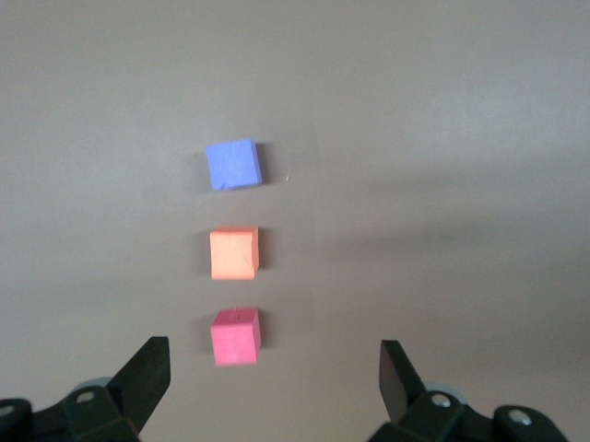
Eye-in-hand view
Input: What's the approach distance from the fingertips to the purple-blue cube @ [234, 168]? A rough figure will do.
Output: 32 cm
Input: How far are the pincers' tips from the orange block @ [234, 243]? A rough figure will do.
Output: 33 cm
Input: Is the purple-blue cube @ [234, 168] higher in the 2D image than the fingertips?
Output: yes
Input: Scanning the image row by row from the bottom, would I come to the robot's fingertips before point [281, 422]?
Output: no
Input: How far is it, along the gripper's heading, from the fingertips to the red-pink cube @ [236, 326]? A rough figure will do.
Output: 33 cm
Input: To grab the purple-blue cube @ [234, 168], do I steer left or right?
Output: left
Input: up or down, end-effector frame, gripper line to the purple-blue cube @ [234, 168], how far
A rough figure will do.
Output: 11 cm up
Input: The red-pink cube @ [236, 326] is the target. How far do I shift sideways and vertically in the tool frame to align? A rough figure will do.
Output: 8 cm to the left, 11 cm down
